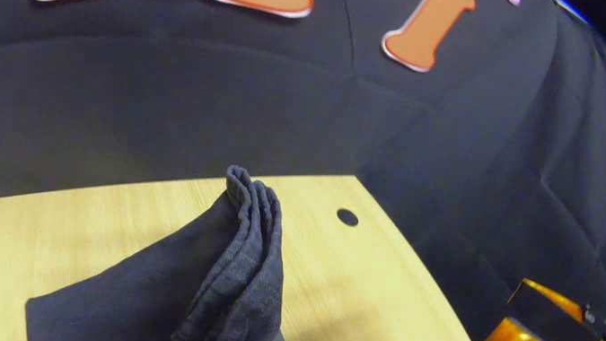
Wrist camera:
distance between the spot at pixel (304, 62) and the spot at pixel (442, 272) (centimeters)	96.2
distance between the spot at pixel (413, 49) and the spot at pixel (98, 111) (centimeters)	57.9
distance between the spot at pixel (65, 68) and the spot at pixel (346, 96) (centimeters)	49.4
nearer item, the spot at pixel (413, 49) vs the spot at pixel (98, 111)	spot at pixel (98, 111)
camera depth of the spot at pixel (442, 272) (centimeters)	96.2
